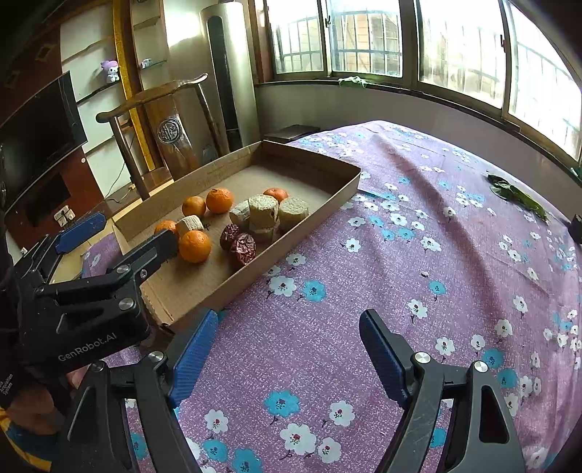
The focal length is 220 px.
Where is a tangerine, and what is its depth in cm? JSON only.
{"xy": [195, 245], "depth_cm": 21.4}
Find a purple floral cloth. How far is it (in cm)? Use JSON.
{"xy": [461, 271], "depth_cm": 19.5}
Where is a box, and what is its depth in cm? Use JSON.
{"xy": [320, 179], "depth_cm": 33.6}
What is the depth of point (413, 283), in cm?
19.6
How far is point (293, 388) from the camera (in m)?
0.143
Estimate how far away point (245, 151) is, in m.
0.369
